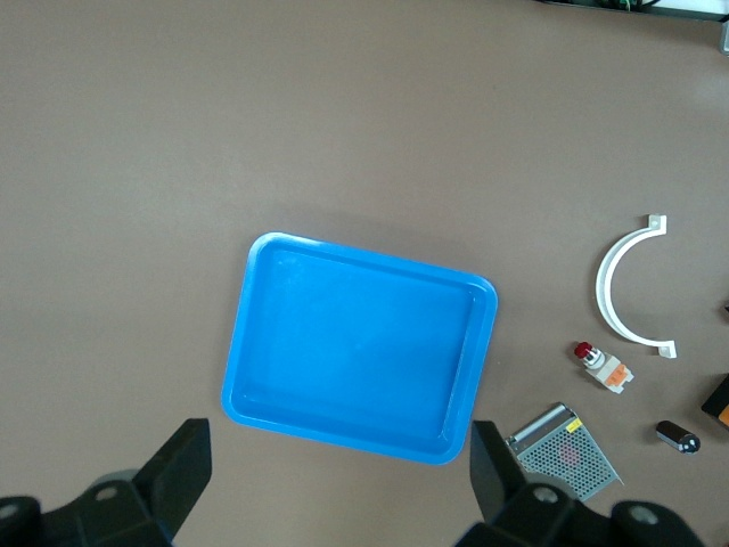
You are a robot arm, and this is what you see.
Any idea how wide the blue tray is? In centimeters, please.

Around 33.7 centimeters, I'd say.

